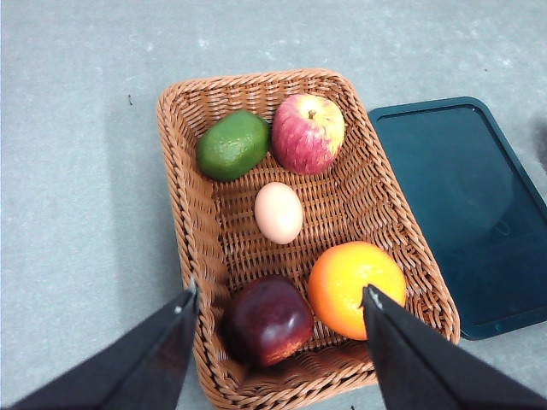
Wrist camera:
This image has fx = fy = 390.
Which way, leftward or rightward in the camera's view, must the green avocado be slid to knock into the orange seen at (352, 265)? rightward
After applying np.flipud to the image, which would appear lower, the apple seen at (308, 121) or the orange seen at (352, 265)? the apple
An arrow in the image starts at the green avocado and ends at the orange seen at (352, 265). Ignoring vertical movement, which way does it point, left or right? right
